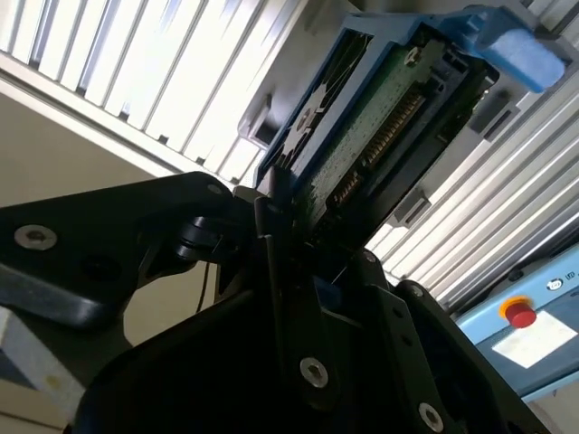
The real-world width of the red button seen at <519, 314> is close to 28 mm.
